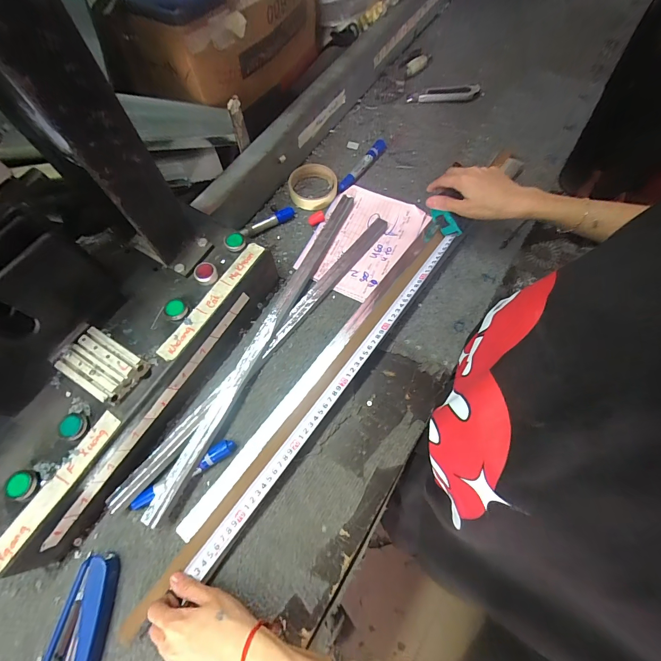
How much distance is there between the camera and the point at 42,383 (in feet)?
1.27

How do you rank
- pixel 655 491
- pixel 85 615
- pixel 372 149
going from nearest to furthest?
pixel 655 491
pixel 85 615
pixel 372 149

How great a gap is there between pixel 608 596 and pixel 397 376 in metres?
0.32

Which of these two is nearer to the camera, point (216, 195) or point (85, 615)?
point (85, 615)

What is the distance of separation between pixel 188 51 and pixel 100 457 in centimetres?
51.7

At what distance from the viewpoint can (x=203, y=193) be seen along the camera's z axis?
0.51 meters

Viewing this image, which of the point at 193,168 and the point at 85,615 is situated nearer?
the point at 85,615

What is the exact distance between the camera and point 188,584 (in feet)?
1.17

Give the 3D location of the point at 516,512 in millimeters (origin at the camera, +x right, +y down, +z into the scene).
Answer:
(115, 112, 207)

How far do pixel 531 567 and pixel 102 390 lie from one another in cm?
41.3

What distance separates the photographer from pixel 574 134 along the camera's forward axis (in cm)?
64.7

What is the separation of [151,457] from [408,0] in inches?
38.92

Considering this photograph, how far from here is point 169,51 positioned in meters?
0.45

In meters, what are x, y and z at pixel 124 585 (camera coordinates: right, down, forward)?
(-0.239, 0.295, 0.389)

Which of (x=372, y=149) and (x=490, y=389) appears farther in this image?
(x=372, y=149)

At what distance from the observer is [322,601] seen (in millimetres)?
378

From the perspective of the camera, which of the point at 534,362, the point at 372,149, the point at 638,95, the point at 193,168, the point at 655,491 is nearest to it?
the point at 655,491

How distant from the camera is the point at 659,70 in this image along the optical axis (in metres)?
1.11

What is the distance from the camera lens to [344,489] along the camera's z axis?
422mm

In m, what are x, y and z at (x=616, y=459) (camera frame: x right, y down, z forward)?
(0.151, 0.068, 0.177)

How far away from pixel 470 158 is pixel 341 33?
1.264ft

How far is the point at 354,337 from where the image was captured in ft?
1.57

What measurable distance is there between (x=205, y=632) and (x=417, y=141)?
79.8 centimetres
